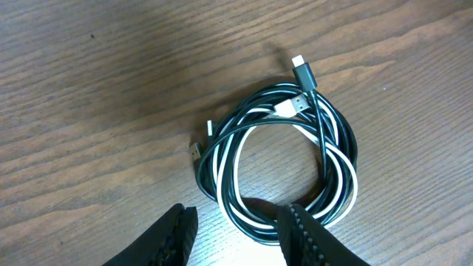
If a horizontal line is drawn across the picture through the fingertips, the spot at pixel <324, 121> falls above it.
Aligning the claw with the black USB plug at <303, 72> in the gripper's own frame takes 0.05 m right and 0.03 m up.
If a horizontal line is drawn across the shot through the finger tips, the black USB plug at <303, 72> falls above it.
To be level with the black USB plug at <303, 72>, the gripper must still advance 0.11 m.
